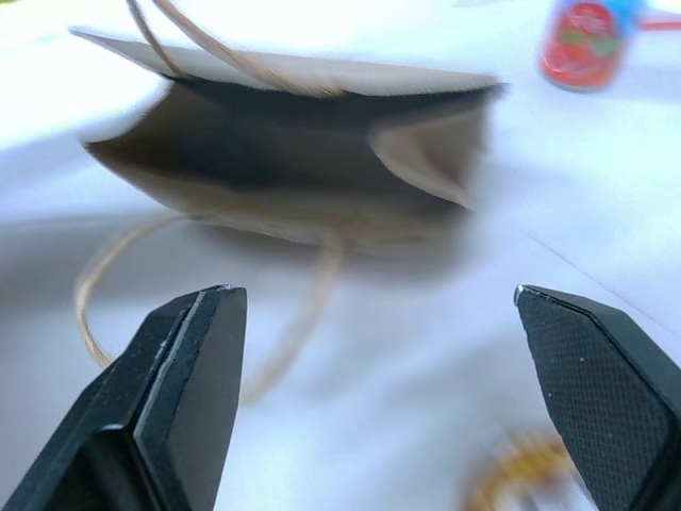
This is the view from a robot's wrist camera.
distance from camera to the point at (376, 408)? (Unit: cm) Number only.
19.3
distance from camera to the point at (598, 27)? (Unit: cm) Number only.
31.9
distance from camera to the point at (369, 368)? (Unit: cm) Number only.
20.6
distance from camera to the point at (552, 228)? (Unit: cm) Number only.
26.0
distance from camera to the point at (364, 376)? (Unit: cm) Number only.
20.3
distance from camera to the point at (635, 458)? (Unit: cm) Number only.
6.2
